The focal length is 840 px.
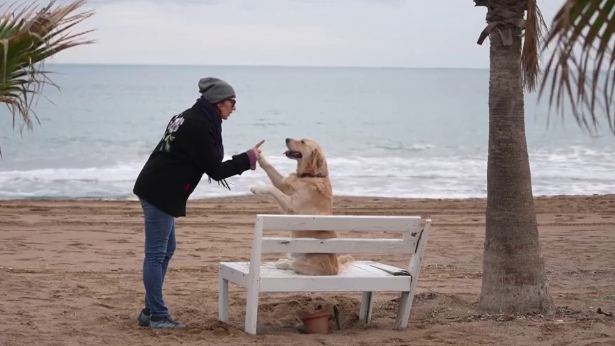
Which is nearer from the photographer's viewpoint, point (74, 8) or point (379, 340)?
point (74, 8)

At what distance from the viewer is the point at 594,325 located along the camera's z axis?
21.5 feet

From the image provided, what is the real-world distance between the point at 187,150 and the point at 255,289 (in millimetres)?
1132

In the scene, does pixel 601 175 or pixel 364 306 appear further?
pixel 601 175

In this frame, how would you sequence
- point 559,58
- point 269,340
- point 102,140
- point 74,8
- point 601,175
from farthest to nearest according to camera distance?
point 102,140 > point 601,175 > point 269,340 > point 74,8 > point 559,58

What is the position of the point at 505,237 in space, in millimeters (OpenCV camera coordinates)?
(1594, 519, 6855)

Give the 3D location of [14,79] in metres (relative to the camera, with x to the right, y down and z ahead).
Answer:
(-1.38, -0.44, 3.88)

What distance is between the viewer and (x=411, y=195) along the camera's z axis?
18.9 meters

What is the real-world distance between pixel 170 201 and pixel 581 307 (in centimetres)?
369

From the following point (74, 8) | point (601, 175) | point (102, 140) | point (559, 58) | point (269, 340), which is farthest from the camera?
point (102, 140)

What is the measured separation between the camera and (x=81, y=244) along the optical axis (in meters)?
10.9

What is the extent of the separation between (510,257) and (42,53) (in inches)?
170

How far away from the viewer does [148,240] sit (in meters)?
6.19

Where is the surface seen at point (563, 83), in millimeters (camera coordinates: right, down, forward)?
(856, -301, 2840)

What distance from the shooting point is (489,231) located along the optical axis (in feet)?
22.8

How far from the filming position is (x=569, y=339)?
6116 mm

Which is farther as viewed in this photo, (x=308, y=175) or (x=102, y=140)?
(x=102, y=140)

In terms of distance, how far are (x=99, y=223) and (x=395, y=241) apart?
742 cm

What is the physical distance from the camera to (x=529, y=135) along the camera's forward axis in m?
40.2

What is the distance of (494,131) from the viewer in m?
6.82

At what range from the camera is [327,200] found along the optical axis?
22.3ft

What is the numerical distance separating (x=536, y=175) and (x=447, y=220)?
1104cm

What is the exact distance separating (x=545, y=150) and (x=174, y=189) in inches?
1133
